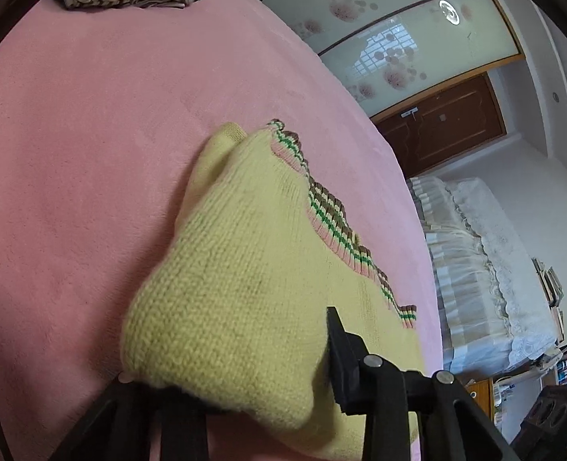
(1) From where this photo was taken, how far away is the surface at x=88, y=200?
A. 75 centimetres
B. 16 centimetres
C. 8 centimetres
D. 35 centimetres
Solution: C. 8 centimetres
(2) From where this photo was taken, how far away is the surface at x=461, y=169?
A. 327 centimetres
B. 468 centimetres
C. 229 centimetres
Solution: C. 229 centimetres
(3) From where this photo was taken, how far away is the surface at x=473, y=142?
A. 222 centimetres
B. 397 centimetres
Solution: A. 222 centimetres
